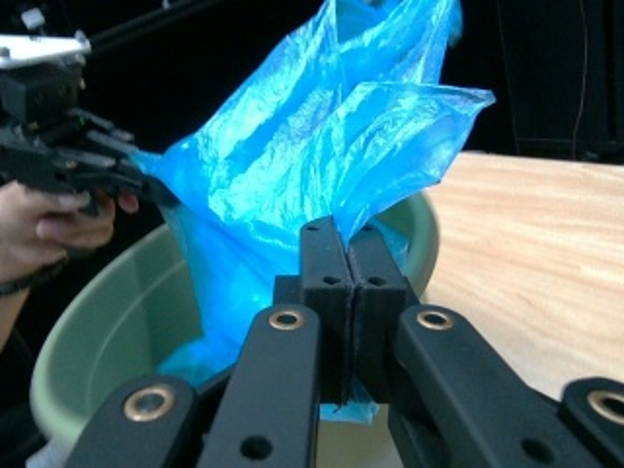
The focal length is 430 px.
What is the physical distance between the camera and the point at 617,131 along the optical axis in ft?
4.967

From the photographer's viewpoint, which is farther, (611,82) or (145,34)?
(611,82)

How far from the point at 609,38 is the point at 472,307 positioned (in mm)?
1435

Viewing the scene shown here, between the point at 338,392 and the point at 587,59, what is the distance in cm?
171.5

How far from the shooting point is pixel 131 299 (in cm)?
28.8

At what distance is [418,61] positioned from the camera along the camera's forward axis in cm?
14.3

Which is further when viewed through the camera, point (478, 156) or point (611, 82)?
point (611, 82)

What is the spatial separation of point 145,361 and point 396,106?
9.46 inches

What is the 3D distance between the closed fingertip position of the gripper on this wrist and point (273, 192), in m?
0.054

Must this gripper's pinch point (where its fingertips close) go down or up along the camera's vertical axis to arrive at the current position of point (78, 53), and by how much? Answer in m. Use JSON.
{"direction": "up", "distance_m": 0.128}

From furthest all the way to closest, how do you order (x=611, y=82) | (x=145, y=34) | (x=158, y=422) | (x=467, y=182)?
(x=611, y=82), (x=145, y=34), (x=467, y=182), (x=158, y=422)

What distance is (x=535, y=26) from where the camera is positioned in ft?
4.694

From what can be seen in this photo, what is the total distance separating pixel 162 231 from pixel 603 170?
513 millimetres

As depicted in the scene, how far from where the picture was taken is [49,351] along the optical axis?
21.4 cm

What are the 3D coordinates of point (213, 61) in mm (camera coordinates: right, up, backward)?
(-274, 479, -1162)

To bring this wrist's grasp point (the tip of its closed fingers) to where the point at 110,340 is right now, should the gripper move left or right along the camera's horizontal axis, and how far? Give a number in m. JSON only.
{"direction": "left", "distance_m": 0.132}

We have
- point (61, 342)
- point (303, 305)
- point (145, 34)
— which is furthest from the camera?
point (145, 34)

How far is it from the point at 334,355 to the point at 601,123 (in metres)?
1.786

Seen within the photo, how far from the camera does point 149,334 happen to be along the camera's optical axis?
29.0cm

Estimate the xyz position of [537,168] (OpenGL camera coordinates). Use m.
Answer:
(0.302, 0.088, -0.580)

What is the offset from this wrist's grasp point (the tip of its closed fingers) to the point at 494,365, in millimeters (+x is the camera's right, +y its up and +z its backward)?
(22, -12, 51)

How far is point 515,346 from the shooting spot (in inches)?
13.99

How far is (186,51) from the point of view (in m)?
1.113

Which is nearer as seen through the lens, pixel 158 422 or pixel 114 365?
pixel 158 422

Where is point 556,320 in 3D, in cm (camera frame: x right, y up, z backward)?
(20.5, -7.3, -36.2)

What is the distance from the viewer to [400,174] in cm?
11.4

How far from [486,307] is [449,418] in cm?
38.0
